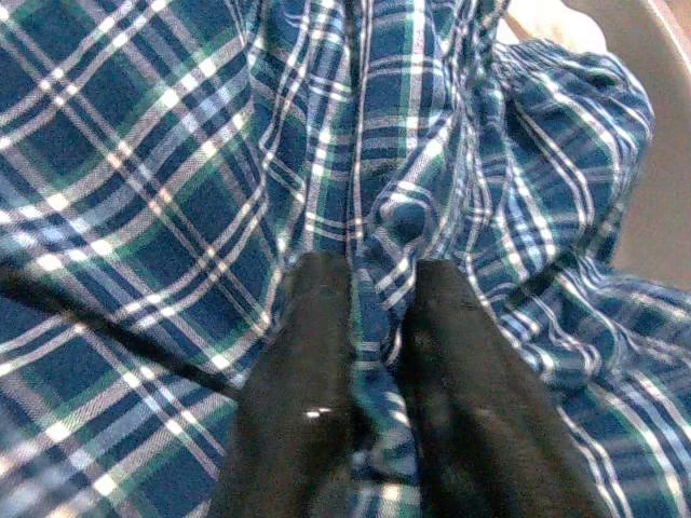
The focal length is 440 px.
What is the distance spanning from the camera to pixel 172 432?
8.9 cm

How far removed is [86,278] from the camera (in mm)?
90

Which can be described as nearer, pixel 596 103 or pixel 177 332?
pixel 177 332

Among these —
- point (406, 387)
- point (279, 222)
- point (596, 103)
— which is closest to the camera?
point (406, 387)

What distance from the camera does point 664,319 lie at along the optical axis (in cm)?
12.1

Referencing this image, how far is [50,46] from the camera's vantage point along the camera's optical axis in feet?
0.293

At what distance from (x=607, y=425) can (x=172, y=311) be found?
10.1cm

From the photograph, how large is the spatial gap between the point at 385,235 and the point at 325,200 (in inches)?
1.04

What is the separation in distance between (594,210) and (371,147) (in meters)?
0.074

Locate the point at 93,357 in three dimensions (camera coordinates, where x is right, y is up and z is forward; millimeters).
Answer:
(-54, -20, 91)

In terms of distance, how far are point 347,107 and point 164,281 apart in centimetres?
6.2

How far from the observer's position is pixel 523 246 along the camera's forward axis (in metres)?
0.126

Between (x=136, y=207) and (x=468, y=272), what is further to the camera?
(x=468, y=272)

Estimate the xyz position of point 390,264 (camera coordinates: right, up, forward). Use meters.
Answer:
(0.007, -0.001, 0.085)

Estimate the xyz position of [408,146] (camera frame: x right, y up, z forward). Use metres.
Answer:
(0.014, 0.028, 0.107)

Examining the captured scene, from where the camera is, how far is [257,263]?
10.1 cm

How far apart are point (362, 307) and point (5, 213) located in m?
0.075

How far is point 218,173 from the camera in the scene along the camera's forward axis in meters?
0.097

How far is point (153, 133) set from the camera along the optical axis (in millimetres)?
93

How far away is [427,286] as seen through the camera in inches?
3.01

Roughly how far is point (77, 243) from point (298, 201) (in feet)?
0.158

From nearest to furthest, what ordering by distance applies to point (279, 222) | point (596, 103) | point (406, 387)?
point (406, 387) < point (279, 222) < point (596, 103)

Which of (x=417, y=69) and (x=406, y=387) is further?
(x=417, y=69)
